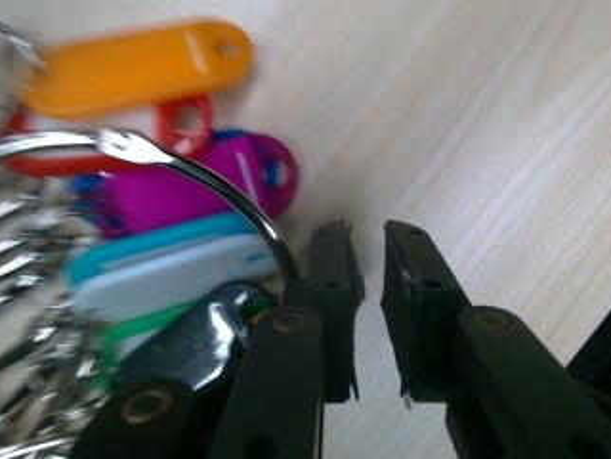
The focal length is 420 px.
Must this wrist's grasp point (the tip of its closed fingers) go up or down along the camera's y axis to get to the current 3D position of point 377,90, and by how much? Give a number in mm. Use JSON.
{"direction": "up", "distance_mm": 44}

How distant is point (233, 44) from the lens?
96mm

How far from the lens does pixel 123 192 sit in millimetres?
93

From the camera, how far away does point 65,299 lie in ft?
0.34

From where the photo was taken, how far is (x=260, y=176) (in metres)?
0.10

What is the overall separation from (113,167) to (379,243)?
0.228ft

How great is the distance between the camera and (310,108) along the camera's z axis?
10.7 cm

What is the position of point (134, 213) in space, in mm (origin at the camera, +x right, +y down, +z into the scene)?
(-38, -4, 94)

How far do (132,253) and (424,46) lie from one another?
90mm

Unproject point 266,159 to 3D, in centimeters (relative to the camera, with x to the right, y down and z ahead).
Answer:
(-1.0, -1.7, 10.4)

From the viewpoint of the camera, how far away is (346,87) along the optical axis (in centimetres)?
10.7

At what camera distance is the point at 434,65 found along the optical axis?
0.11m

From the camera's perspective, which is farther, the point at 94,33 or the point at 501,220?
the point at 501,220

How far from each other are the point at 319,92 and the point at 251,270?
0.166 ft

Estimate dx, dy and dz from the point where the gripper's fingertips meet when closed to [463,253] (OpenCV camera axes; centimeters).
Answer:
(3.2, 0.0, 1.0)

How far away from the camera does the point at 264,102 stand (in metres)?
0.10

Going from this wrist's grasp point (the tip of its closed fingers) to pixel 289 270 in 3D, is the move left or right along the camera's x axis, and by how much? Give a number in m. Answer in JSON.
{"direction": "left", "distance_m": 0.019}

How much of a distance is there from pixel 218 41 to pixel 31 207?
0.192ft

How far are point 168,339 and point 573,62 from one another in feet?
0.43

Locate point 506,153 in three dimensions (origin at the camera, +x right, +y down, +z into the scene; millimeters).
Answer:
(59, -22, 119)

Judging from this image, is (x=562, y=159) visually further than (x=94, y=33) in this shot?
Yes

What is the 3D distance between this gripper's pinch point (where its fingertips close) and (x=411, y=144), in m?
0.03

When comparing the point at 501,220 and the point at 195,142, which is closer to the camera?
the point at 195,142

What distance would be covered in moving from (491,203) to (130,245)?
0.10 meters

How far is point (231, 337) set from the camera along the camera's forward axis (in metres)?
0.08
